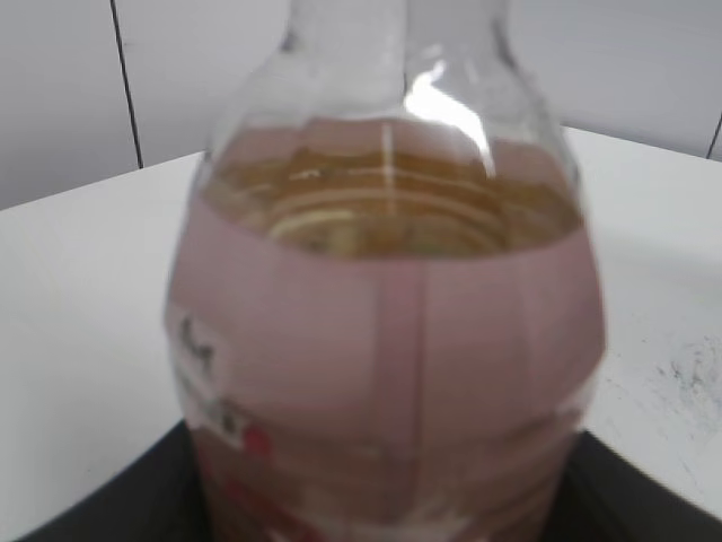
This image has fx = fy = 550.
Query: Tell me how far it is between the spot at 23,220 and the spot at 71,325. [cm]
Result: around 11.1 centimetres
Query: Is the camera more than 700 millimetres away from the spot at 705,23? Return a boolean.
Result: false
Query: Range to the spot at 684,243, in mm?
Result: around 380 millimetres
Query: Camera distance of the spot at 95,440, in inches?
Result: around 8.4 inches
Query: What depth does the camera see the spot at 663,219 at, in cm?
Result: around 40.8 centimetres
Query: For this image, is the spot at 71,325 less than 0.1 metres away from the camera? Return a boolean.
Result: false
